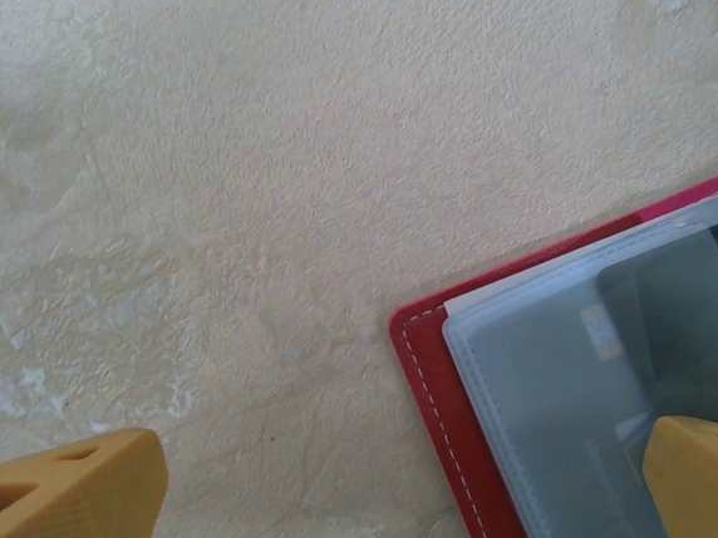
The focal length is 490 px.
Centering the tool tip on the wallet calls for a sideways translation of 2.2 cm right.
For pointing at the wallet, the required shift in the wrist image is down.
The camera sees the wallet at a depth of 10.1 cm.
